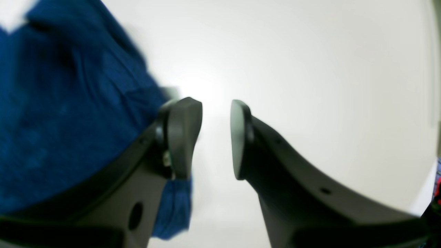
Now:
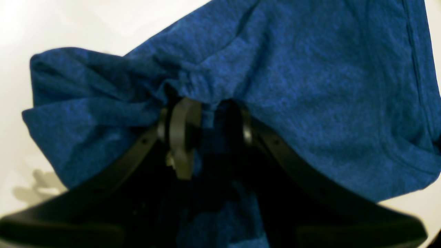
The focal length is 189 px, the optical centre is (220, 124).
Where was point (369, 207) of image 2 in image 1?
on the gripper
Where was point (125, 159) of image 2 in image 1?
on the gripper
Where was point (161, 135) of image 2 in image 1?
on the gripper
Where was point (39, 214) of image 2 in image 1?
on the gripper
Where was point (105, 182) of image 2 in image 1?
on the gripper
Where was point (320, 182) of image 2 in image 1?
on the gripper
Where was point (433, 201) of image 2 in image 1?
out of view
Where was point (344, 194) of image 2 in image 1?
on the gripper
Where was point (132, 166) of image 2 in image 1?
on the gripper
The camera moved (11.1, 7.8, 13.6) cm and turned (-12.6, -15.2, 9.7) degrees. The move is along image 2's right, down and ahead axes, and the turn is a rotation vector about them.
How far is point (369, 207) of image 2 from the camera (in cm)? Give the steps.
In image 1: it moves with the camera, so can't triangulate
Estimated depth: about 4.9 cm
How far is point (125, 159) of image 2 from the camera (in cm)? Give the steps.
In image 1: it moves with the camera, so can't triangulate
Estimated depth: about 7.1 cm
